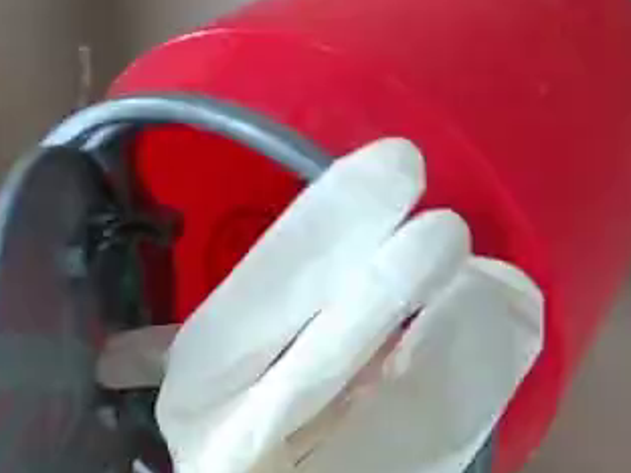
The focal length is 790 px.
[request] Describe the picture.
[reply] A blurry close-up shows an off-white glove in front of a large red rounded object, with a curved grey tube-like part and a dark object at the left.
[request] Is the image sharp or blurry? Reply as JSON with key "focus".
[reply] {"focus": "blurry"}
[request] What distance is there between the gloves at pixel [338, 370] and the surface at [371, 385]?
[reply] 10 millimetres
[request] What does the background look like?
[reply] Plain, blurred brownish-grey
[request] Tell me how far into the scene the surface at [63, 403] sits, measured from the camera.
[reply] 203 millimetres
